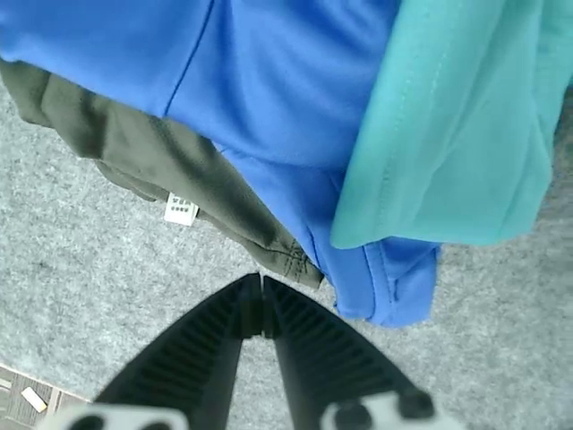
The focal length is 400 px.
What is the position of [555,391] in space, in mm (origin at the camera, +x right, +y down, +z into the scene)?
(142, 93, 211)

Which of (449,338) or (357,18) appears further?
(449,338)

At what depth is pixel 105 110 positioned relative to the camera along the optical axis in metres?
0.160

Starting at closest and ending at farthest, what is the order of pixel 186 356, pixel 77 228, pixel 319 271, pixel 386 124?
1. pixel 186 356
2. pixel 386 124
3. pixel 319 271
4. pixel 77 228

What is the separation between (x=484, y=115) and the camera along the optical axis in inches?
4.70

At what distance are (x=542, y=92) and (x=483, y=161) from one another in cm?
4.1

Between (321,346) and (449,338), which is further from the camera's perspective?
(449,338)

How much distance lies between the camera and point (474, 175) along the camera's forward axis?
136 mm

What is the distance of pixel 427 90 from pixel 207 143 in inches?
3.38

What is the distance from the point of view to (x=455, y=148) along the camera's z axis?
126mm

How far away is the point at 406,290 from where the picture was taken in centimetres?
18.9

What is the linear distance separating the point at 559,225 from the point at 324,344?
155 mm

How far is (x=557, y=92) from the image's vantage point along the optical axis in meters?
0.151

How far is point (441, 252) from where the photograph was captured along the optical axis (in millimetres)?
200

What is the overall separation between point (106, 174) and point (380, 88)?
0.484 ft

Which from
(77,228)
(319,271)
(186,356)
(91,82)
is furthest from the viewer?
(77,228)

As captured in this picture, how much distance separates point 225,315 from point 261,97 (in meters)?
0.068

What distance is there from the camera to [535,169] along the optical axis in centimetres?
14.0

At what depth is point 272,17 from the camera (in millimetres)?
117

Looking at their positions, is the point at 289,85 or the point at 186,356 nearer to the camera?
the point at 186,356

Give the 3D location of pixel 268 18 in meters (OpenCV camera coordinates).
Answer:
(-0.005, -0.057, 0.117)

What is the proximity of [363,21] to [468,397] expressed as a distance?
7.88 inches

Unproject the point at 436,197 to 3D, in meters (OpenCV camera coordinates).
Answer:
(0.054, -0.006, 0.144)
